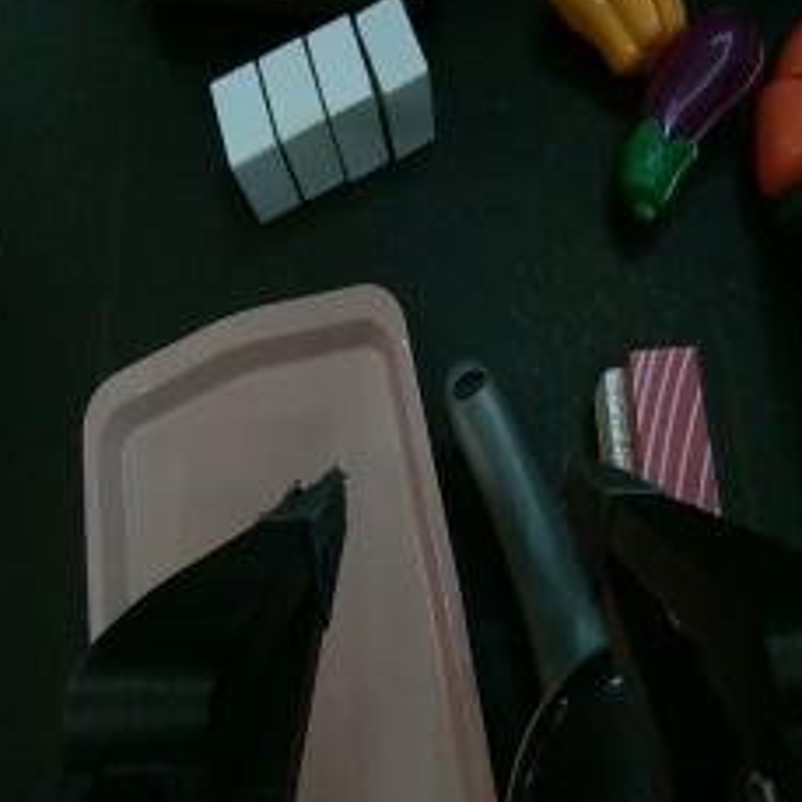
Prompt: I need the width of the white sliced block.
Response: 2.1 cm

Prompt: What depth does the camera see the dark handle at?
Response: 19.7 cm

